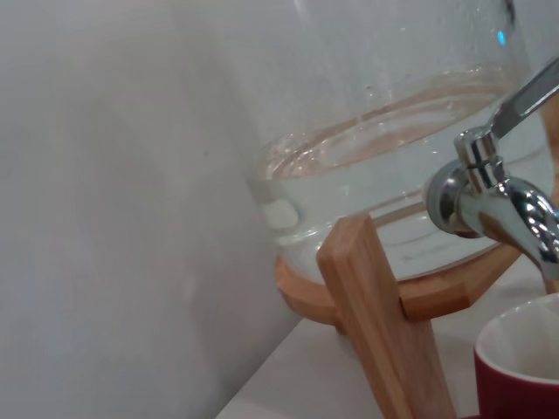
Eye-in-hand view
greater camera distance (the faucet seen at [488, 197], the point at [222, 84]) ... the point at [222, 84]
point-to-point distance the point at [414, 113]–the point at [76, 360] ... 23.3 centimeters
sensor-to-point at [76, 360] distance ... 31.2 centimeters
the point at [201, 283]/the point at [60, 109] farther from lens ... the point at [201, 283]
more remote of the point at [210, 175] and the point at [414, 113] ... the point at [210, 175]
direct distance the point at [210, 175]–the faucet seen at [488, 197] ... 24.0 centimeters
